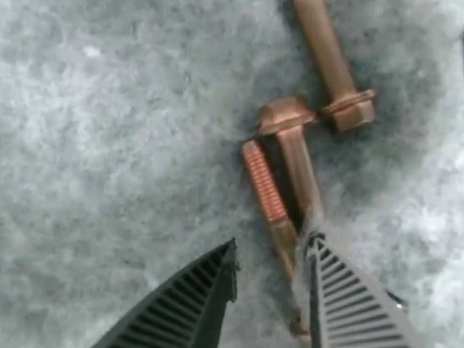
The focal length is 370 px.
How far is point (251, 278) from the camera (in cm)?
13.4
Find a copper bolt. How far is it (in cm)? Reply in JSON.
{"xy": [279, 225], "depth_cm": 12.8}
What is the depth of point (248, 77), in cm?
13.0
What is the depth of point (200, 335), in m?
0.10
